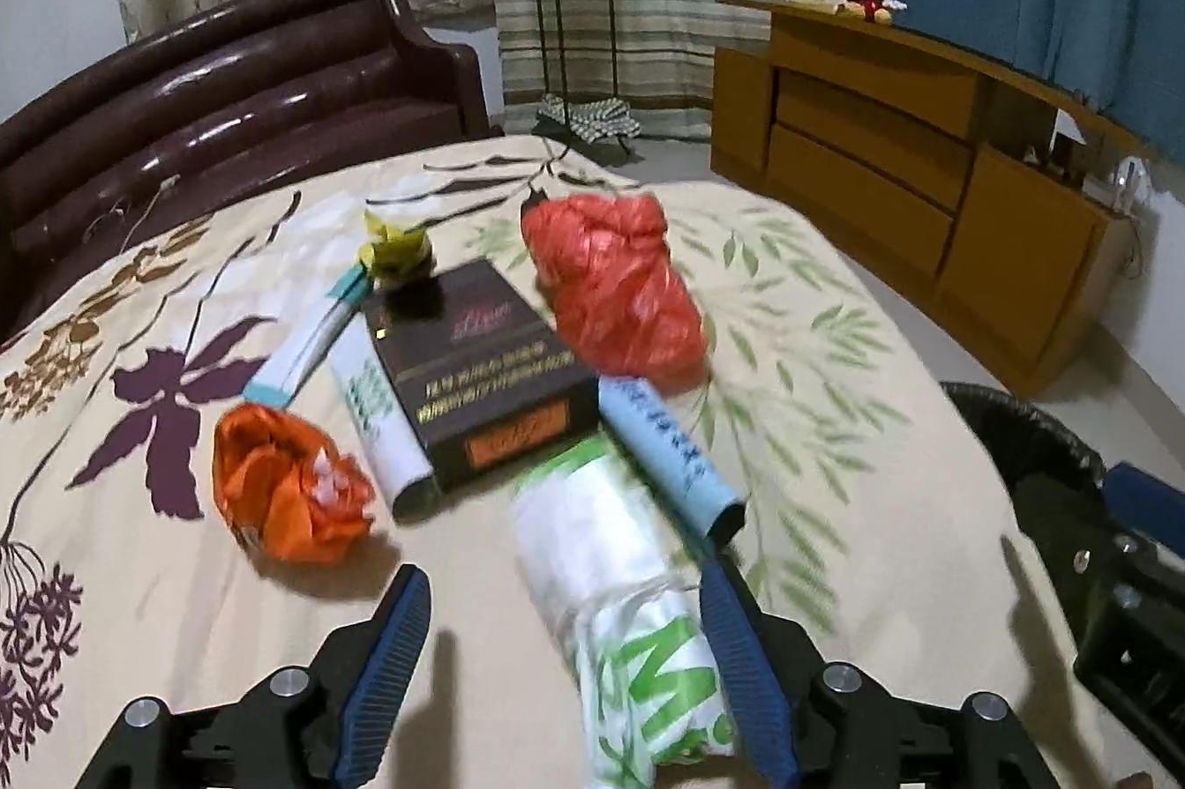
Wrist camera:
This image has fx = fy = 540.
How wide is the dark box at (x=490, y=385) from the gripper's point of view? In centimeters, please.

Around 5.3 centimeters across.

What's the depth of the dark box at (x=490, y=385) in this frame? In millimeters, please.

It's 158 millimeters away.

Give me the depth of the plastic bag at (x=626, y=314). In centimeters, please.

About 17.5 centimeters.

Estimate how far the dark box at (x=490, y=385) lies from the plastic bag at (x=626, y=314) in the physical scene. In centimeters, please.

Close to 5.2 centimeters.

